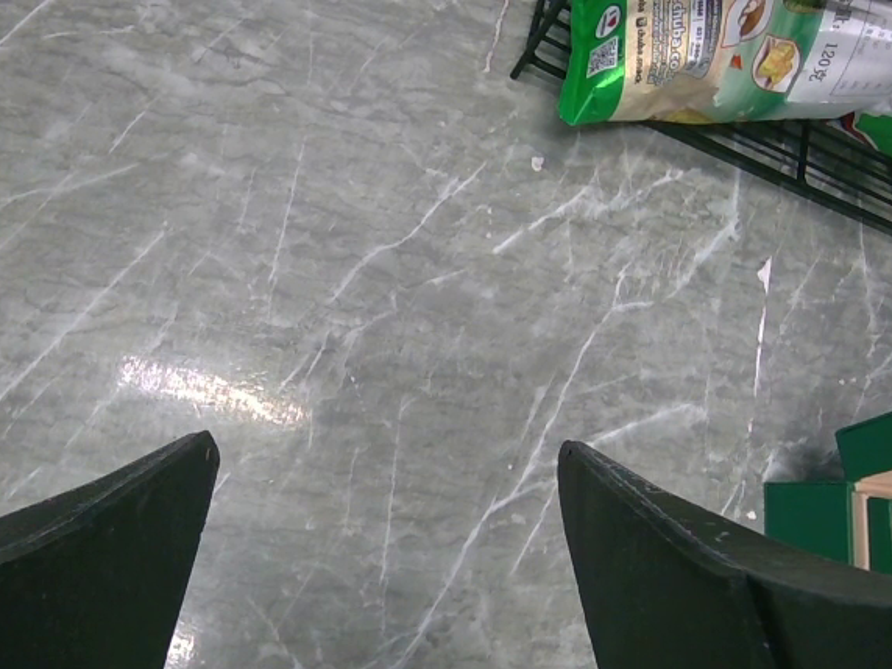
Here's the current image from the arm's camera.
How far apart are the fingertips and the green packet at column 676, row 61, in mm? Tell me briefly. Measured from the fingertips, the green packet at column 676, row 61 is 292 mm away.
